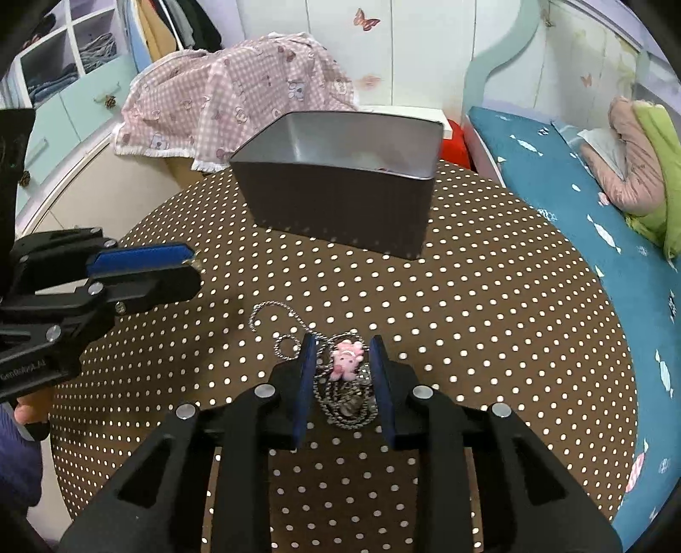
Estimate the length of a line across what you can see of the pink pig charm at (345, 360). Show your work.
True size ≈ 1.5 cm
Edges: (332, 359), (360, 362)
Size in the image = √((360 - 332)² + (362 - 359)²) = 28 px
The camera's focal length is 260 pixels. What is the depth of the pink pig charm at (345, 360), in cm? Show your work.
Distance = focal length · true size / size in the image = 260 · 1.5 / 28 = 13.9 cm
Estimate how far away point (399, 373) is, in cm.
8.8
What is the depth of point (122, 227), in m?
0.679
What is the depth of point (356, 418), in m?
0.126
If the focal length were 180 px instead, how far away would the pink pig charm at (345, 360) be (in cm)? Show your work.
Distance = focal length · true size / size in the image = 180 · 1.5 / 28 = 9.6 cm
